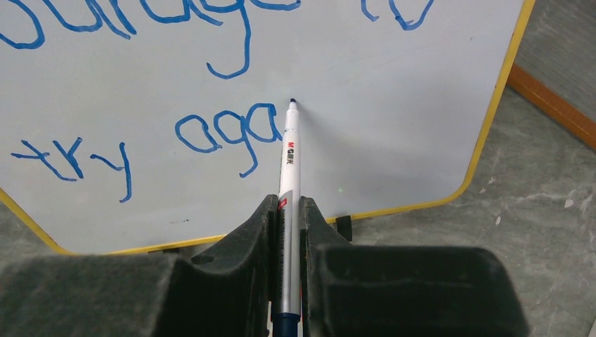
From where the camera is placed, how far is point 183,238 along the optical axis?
25.6cm

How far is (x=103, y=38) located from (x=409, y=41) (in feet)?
0.540

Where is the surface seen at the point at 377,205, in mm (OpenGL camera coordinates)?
(63, -33, -262)

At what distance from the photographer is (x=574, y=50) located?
1.104 ft

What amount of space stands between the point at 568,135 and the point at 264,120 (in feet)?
1.069

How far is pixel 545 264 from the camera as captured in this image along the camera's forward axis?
0.288 meters

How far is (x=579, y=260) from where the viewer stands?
0.948 feet

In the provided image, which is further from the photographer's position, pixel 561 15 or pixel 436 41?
pixel 561 15

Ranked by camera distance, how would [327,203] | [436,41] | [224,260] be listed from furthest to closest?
1. [327,203]
2. [436,41]
3. [224,260]

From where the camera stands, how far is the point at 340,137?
0.698 ft

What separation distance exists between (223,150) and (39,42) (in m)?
0.109

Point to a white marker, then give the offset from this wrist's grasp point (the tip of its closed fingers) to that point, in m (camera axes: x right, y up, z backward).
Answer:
(288,159), offset (-0.002, 0.023, -0.001)

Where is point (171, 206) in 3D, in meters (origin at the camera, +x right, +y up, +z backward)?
(-0.101, -0.030, -0.232)

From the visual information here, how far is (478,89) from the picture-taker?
0.201 metres

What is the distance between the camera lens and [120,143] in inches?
7.61

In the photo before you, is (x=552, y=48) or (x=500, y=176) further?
(x=552, y=48)

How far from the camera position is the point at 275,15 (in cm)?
15.8

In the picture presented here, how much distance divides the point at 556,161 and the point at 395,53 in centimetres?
25.2
